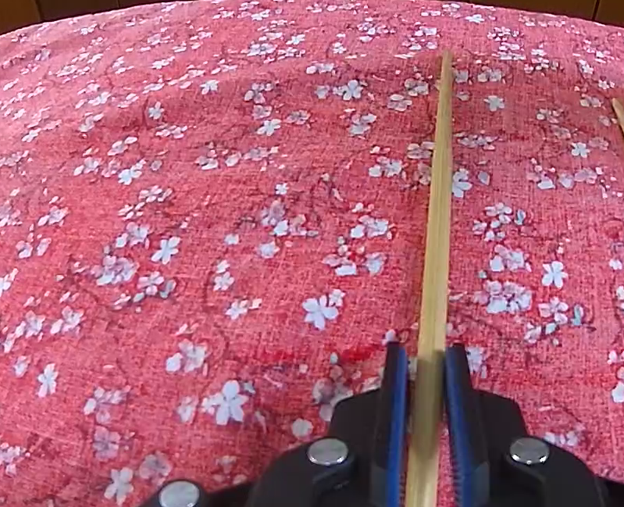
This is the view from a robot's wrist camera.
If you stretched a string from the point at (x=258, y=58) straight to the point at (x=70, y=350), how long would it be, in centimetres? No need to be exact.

approx. 17 cm

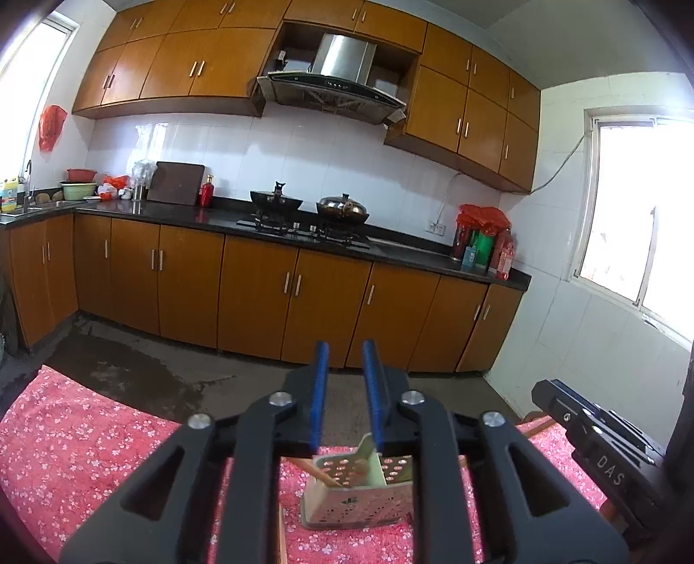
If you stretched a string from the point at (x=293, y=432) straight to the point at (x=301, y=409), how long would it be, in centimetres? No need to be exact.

approx. 1 cm

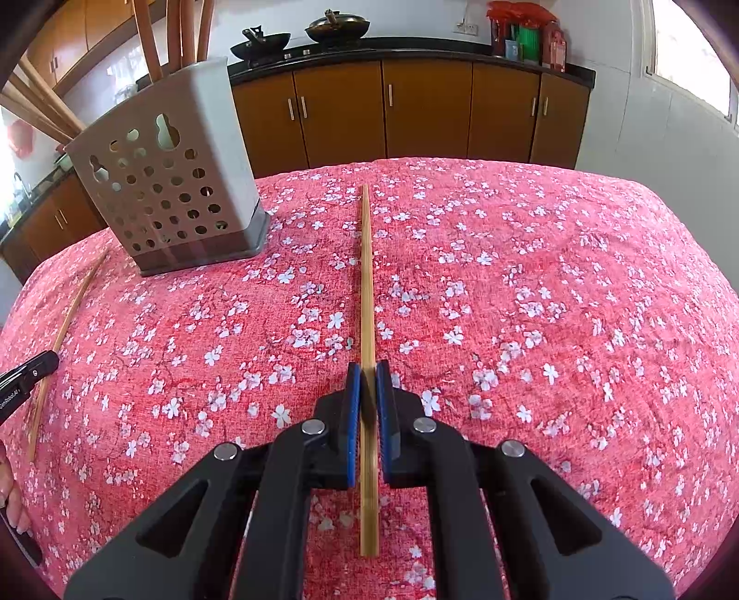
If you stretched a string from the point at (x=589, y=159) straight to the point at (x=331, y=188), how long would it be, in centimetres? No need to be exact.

approx. 170 cm

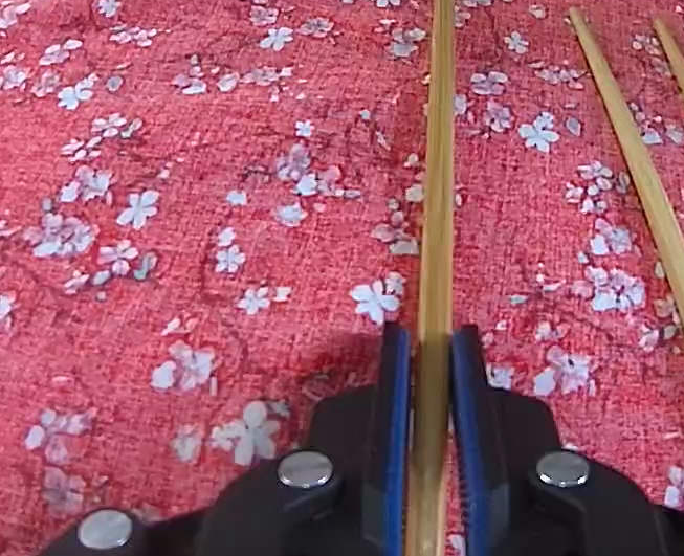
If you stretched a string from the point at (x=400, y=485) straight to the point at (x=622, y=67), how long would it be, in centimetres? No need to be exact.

approx. 16 cm

